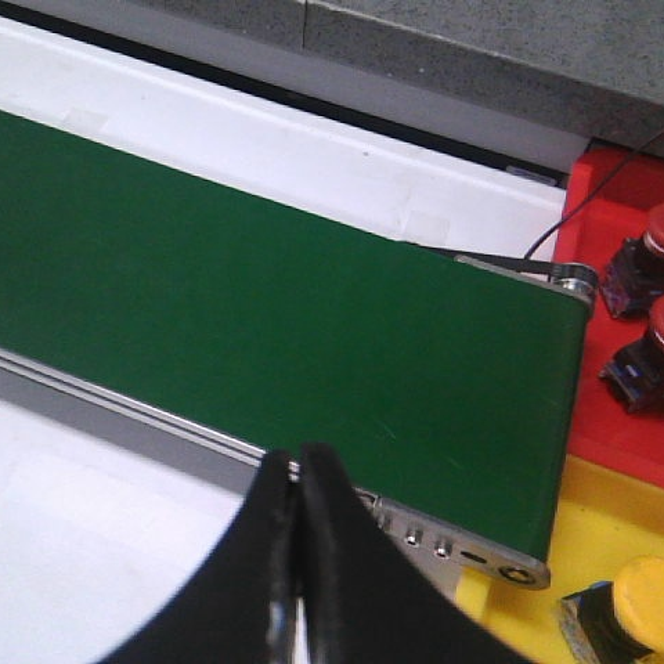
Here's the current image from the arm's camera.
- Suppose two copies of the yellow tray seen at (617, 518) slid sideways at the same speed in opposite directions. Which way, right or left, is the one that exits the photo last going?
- Left
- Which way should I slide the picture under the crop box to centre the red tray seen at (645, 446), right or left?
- Left
